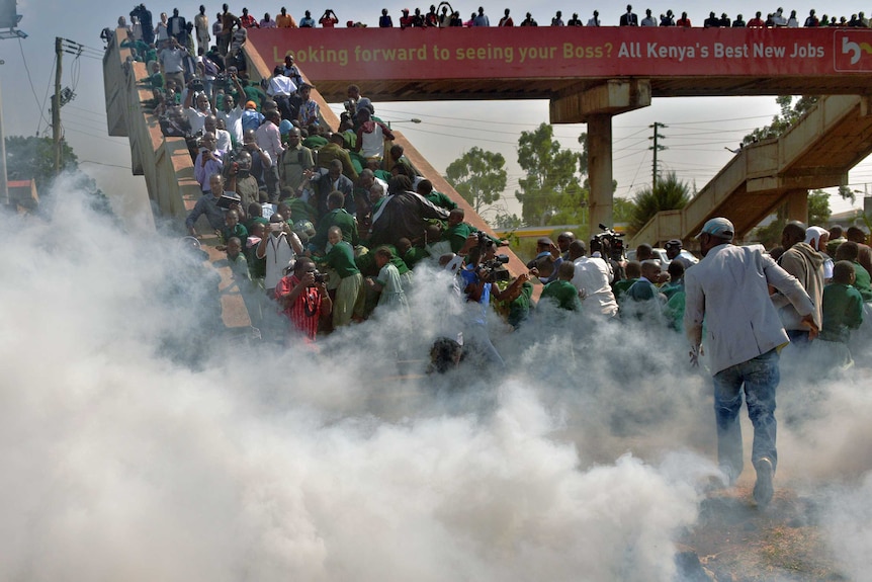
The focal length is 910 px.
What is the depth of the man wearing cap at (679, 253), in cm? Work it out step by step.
Endpoints: (667, 241), (688, 267)
Physical span ≈ 32.4 cm
Apparent span = sqrt((688 - 667)^2 + (267 - 241)^2) = 33 px
Depth = focal length * physical span / apparent span = 910 * 32.4 / 33 = 893.5 cm
